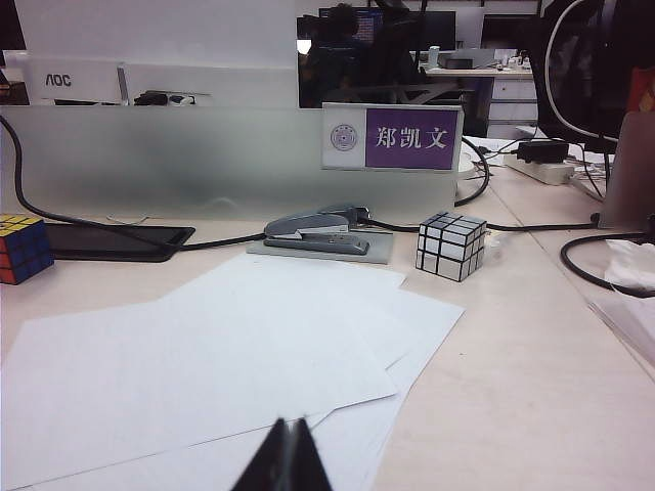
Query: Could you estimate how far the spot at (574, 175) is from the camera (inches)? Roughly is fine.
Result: about 35 in
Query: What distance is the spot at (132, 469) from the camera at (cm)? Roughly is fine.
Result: about 29 cm
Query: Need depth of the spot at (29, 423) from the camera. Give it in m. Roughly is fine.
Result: about 0.33 m
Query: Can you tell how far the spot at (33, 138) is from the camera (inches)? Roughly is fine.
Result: about 27 in
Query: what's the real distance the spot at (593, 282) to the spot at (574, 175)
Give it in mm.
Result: about 447 mm
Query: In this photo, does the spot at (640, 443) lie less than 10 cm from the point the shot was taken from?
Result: nope
